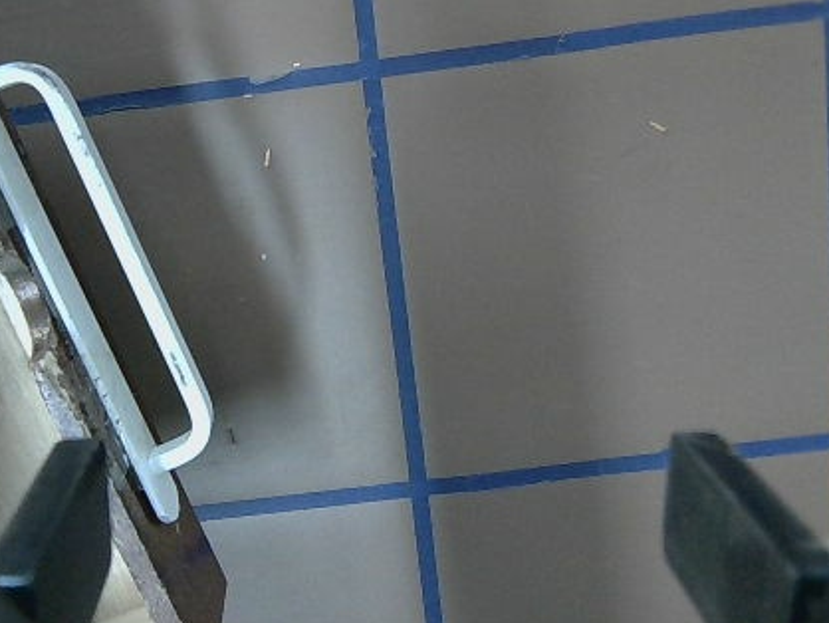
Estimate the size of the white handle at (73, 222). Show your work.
True size ≈ 16.2 cm
Edge pixels: (0, 65), (184, 461)
Size in pixels = sqrt((184 - 0)^2 + (461 - 65)^2) = 437 px
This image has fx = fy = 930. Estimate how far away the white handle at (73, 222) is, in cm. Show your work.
Distance = focal length * true size / size in pixels = 930 * 16.2 / 437 = 34.5 cm
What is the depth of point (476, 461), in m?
0.520
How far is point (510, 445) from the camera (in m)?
0.518
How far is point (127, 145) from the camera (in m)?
0.492
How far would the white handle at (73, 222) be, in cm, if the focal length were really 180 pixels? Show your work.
Distance = focal length * true size / size in pixels = 180 * 16.2 / 437 = 6.7 cm
